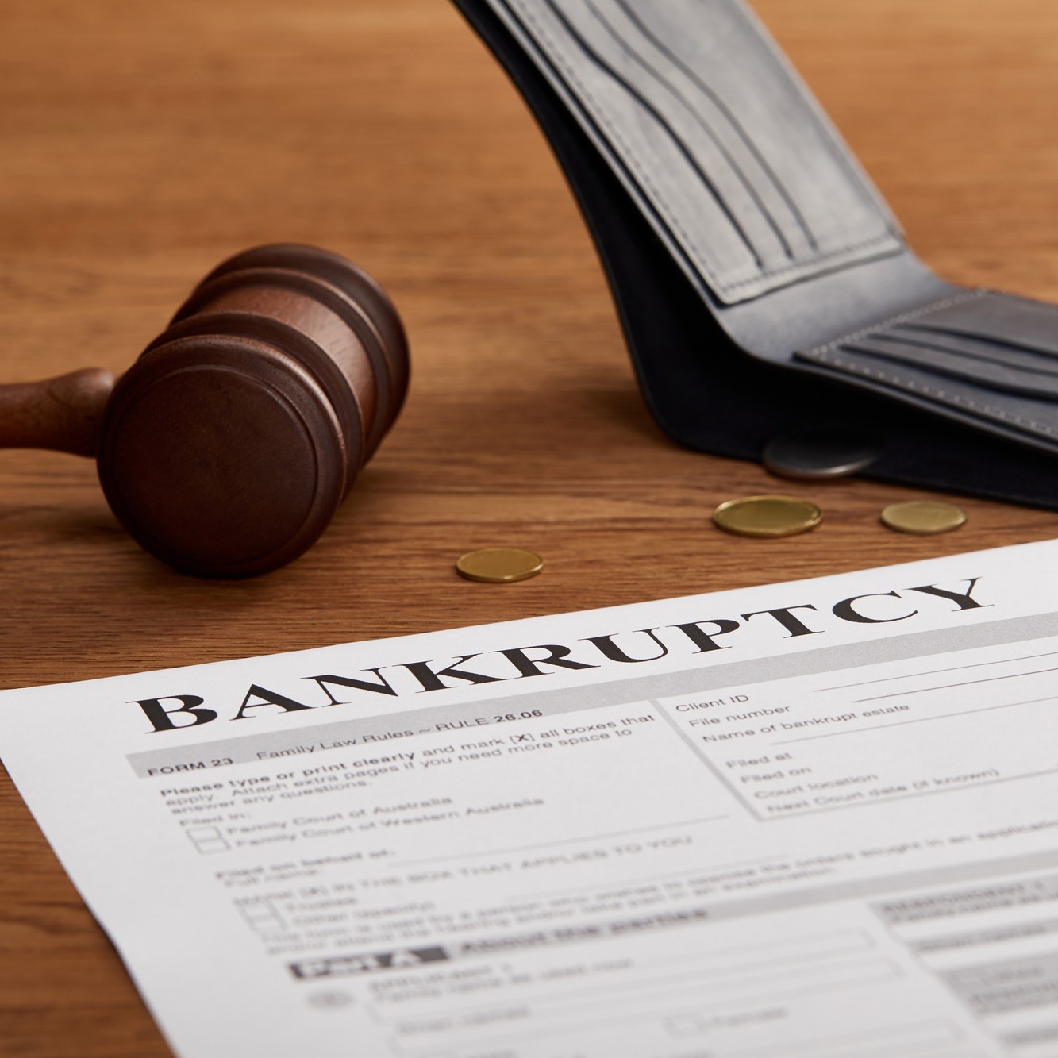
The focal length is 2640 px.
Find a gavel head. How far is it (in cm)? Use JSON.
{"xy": [252, 410], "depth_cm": 48.9}
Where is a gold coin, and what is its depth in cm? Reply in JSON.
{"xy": [767, 517], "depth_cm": 52.9}
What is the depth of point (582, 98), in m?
0.561
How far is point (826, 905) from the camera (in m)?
0.407
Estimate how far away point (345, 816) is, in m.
0.433
